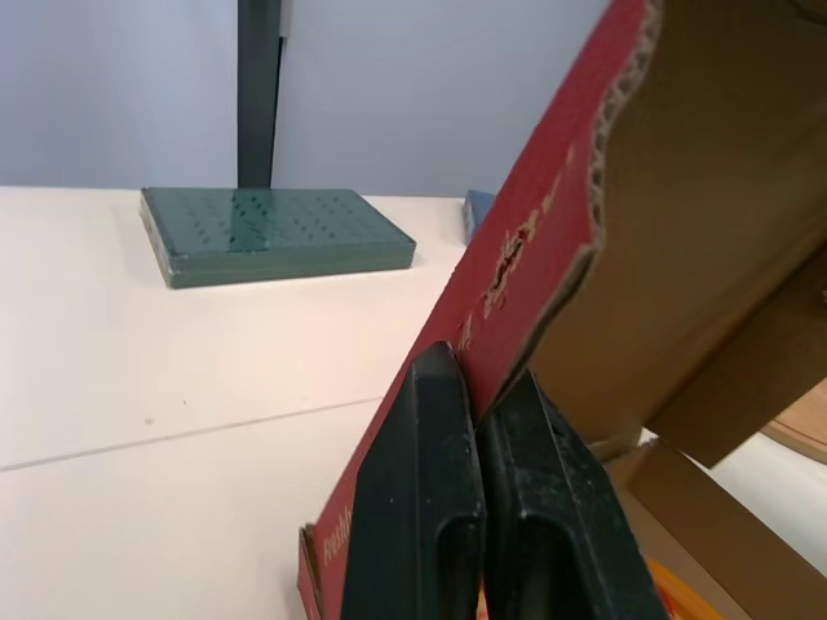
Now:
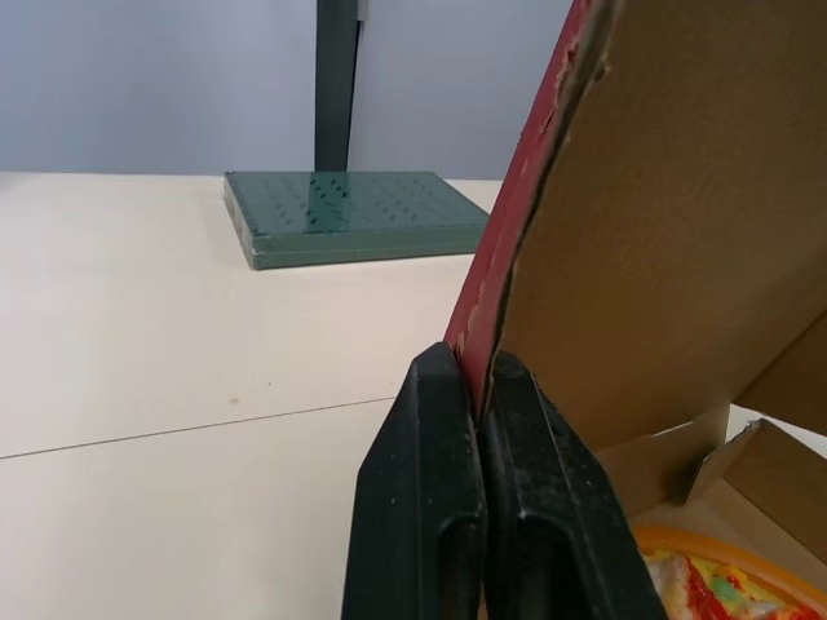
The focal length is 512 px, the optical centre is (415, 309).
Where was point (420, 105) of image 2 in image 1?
[343, 122]
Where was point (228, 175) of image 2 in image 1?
[144, 191]
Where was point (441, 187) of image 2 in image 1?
[360, 206]
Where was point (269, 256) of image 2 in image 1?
[186, 275]
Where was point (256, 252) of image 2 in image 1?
[173, 272]
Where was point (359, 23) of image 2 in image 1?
[282, 40]
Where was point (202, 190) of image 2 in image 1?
[116, 205]
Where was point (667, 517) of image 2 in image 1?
hidden
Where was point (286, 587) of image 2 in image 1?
[199, 595]
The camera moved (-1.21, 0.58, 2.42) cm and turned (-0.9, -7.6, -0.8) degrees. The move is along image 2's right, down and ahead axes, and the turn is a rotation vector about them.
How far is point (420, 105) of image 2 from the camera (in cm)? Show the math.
Match in image 1: (343, 122)
Lens distortion: small
Corrected for the turn = (343, 122) rotated by (0.9, 7.6, 0.8) degrees = (414, 114)
Parallax in y = 114 - 105 = 9 px, too small to triangulate
Depth ≈ 83.2 cm
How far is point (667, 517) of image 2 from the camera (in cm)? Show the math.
Match in image 1: hidden, so can't triangulate
Depth ≈ 25.2 cm
